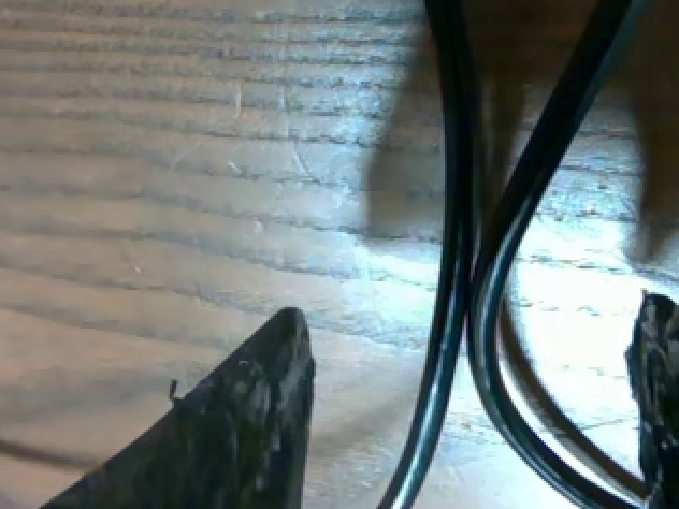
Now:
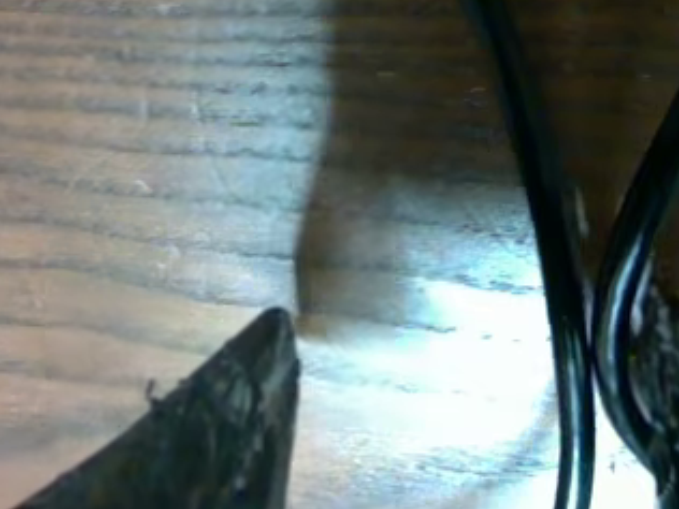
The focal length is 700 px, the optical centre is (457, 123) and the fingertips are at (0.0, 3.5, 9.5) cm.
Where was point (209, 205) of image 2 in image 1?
[290, 184]
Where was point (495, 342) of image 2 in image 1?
[536, 308]
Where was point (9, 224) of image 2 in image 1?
[117, 199]
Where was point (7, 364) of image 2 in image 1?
[106, 323]
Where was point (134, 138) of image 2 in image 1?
[228, 125]
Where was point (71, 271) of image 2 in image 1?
[167, 242]
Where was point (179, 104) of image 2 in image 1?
[269, 96]
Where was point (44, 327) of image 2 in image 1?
[141, 290]
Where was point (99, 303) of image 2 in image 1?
[190, 270]
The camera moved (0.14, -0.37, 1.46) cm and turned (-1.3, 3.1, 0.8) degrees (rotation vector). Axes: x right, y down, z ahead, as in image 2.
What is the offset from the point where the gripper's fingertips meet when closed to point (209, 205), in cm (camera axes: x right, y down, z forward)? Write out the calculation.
In image 1: (290, 184)
Lens distortion: small
With the camera's turn undone = (290, 184) rotated by (1.3, -3.1, -0.8) degrees = (251, 171)
Parallax in x = 251 − 209 = 42 px
Pixels from centre = 251 − 457 = -206 px
Depth = (focal length × move right − pixels from centre × move ahead) / parallax = (700 × 0.14 − (-206) × 1.46) / 42 = (98 − (-300.76)) / 42 = 398.76 / 42 = 9.5 cm
Right of the camera = (x − centre x) × depth / focal length = (209 − 457) × 9.5 / 700 = -3.4 cm
Down from the camera = (y − centre y) × depth / focal length = (205 − 123) × 9.5 / 700 = 1.1 cm
From the fingertips = (right, down, depth) − fingertips = (-3.4, 1.1, 9.5) − (0.0, 3.5, 9.5) = (-3.4, -2.4, 0.0) cm
Between the fingers? no
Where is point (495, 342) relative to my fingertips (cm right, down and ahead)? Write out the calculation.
In image 1: (536, 308)
Lens distortion: small
With the camera's turn undone = (536, 308) rotated by (1.3, -3.1, -0.8) degrees = (500, 289)
Parallax in y = 289 − 342 = -53 px
Pixels from centre = 289 − 123 = 166 px
Depth = (focal length × move down − pixels from centre × move ahead) / parallax = (700 × (-0.37) − 166 × 1.46) / (-53) = (-259 − 242.36) / (-53) = -501.36 / (-53) = 9.5 cm
Right of the camera = (x − centre x) × depth / focal length = (495 − 457) × 9.5 / 700 = 0.5 cm
Down from the camera = (y − centre y) × depth / focal length = (342 − 123) × 9.5 / 700 = 3.0 cm
From the fingertips = (right, down, depth) − fingertips = (0.5, 3.0, 9.5) − (0.0, 3.5, 9.5) = (0.5, -0.5, 0.0) cm
Between the fingers? yes
